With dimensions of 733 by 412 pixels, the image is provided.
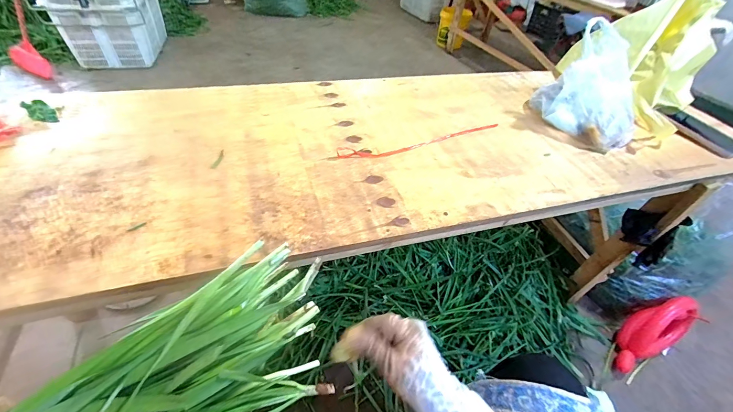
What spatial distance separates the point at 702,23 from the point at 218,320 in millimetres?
1028

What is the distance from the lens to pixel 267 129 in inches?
21.95

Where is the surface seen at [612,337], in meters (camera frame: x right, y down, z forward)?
(0.765, 0.409, 1.001)

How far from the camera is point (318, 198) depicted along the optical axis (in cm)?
45.2

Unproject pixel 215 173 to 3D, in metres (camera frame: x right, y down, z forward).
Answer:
(-0.221, -0.048, 0.472)

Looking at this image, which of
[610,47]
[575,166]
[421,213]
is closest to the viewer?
[421,213]

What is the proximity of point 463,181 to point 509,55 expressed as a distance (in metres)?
2.248

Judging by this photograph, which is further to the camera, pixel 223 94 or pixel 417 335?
pixel 223 94

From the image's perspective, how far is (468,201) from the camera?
1.550 feet

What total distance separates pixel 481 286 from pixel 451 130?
53.9 centimetres

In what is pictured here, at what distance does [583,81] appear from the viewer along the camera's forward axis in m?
0.585

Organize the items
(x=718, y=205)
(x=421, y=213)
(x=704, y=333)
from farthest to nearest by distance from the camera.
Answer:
(x=704, y=333) > (x=718, y=205) > (x=421, y=213)

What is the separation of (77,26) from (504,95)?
2321mm

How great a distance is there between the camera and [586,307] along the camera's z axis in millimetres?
1064

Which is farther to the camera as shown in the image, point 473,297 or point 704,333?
point 704,333

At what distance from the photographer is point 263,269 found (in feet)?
1.001

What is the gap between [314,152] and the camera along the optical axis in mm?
528

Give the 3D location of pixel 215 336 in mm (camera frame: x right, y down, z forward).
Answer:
(-123, 106, 261)

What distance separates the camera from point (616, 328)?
1019 millimetres

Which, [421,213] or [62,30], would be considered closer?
[421,213]

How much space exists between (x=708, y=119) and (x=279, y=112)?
908mm

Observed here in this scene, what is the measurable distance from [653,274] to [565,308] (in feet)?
0.828

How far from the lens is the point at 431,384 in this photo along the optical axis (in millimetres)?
309
